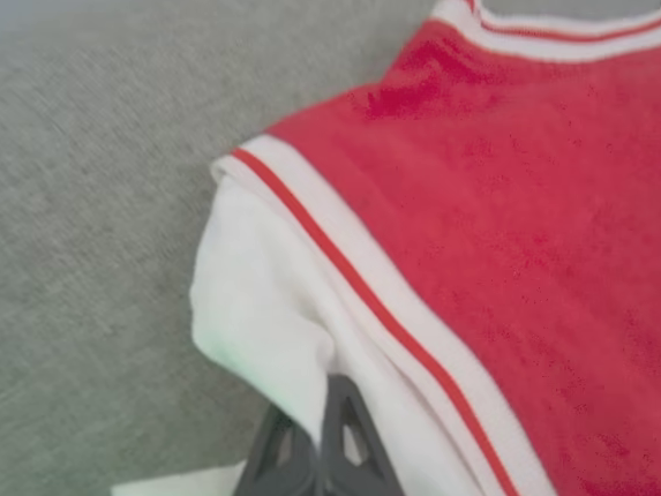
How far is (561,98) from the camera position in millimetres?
170

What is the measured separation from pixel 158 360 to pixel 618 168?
0.436ft

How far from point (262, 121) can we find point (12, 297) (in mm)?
80

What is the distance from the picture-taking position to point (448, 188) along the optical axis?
152 mm

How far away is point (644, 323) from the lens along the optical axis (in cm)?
13.8

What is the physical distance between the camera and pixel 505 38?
7.44 inches

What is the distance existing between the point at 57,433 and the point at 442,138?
120mm

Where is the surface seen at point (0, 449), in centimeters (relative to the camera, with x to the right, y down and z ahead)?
(-6.6, 4.0, 10.9)

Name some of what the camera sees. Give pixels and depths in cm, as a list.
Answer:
- garment (570, 279): 14.3 cm

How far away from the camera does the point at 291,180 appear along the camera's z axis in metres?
0.142

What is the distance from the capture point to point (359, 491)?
7.1cm

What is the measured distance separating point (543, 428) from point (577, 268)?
0.147 feet

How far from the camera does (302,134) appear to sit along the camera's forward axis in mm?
154

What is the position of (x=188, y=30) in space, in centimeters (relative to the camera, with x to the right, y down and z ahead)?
(-4.3, -6.5, 17.6)

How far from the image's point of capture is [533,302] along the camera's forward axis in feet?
0.452

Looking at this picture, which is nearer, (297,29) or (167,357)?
(167,357)
